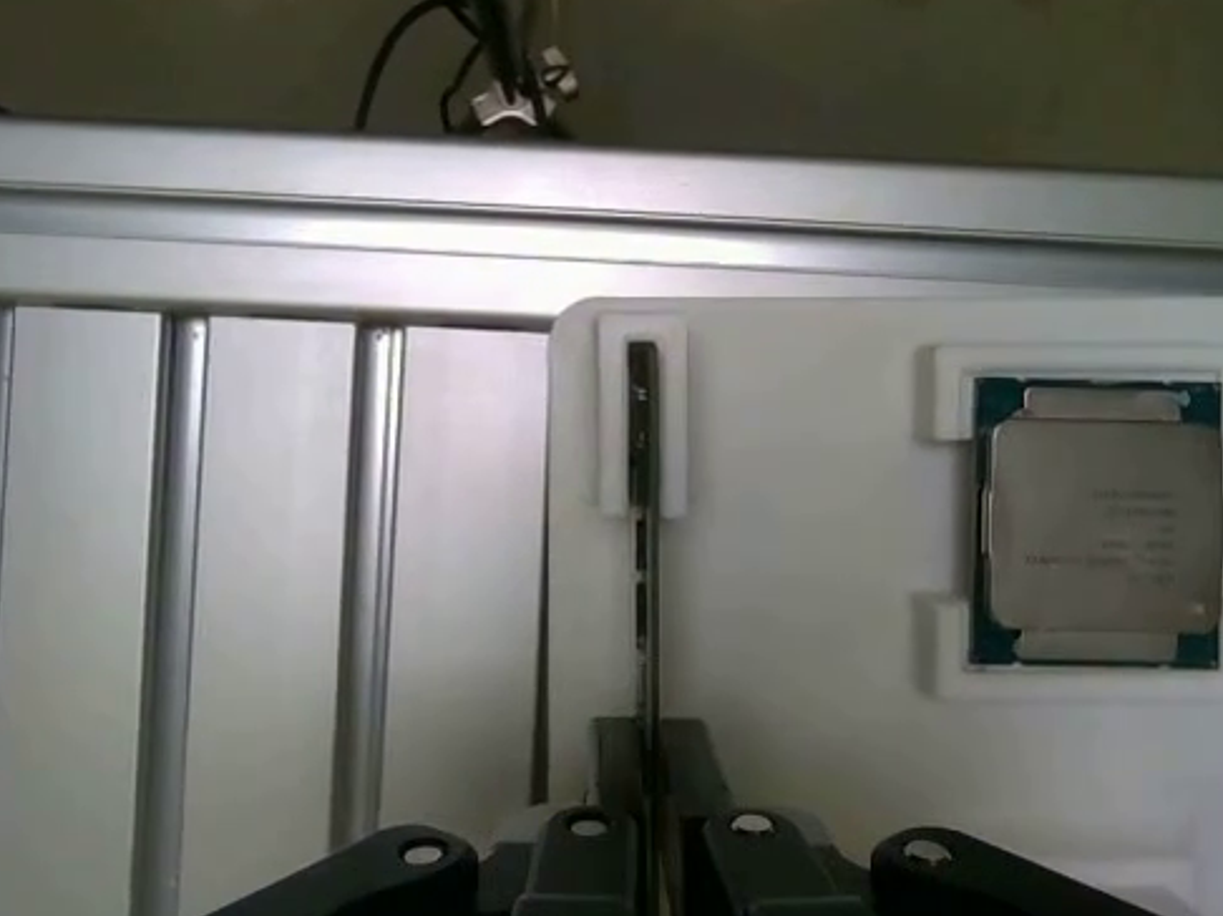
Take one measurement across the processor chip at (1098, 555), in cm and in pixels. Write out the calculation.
Actual size: about 5.1 cm
Edge pixels: (1096, 663), (1103, 384)
Apparent size = sqrt((1103 - 1096)^2 + (663 - 384)^2) = 279 px
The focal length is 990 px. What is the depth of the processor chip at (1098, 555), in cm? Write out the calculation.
Depth = focal length * actual size / apparent size = 990 * 5.1 / 279 = 18.1 cm
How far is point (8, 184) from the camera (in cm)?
20.1
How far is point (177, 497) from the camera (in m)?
0.202
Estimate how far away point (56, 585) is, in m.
0.199
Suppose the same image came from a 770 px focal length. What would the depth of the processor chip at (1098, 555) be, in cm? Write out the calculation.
Depth = focal length * actual size / apparent size = 770 * 5.1 / 279 = 14.1 cm
